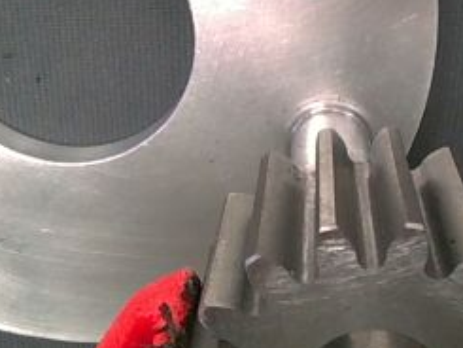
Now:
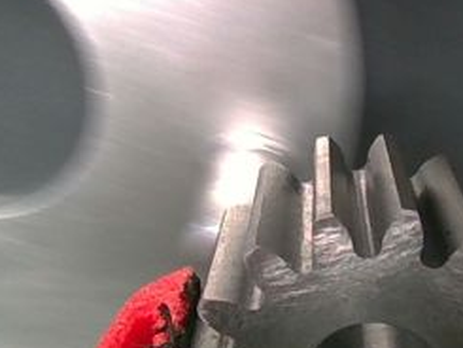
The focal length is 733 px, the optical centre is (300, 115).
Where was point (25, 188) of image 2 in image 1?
[107, 139]
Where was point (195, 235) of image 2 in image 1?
hidden
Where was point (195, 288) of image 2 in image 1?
on the gripper
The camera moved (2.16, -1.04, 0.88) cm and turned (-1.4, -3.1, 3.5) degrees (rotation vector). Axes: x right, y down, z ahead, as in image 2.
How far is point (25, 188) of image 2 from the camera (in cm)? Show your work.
Same point in image 1: (107, 139)
Lens distortion: small
With the camera's turn undone = (107, 139) rotated by (1.4, 3.1, -3.5) degrees = (150, 131)
Parallax in x = 150 - 25 = 125 px
Pixels from centre = 150 - 300 = -150 px
Depth = (focal length * move right - pixels from centre * move ahead) / parallax = (733 * 2.16 - (-150) * 0.88) / 125 = (1583.28 - (-132)) / 125 = 1715.28 / 125 = 13.7 cm
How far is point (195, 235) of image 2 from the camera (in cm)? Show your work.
Same point in image 1: hidden, so can't triangulate
Estimated depth: about 13.7 cm
